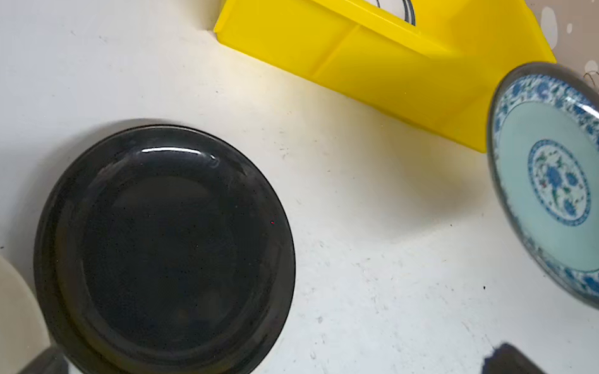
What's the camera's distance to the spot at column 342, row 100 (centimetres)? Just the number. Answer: 40.8
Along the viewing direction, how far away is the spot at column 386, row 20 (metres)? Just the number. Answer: 0.320
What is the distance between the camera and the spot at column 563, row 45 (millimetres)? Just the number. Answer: 688
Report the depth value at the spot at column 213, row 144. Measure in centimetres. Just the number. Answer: 29.5
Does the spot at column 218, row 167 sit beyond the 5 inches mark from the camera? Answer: yep
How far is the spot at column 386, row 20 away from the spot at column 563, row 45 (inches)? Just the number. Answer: 20.5
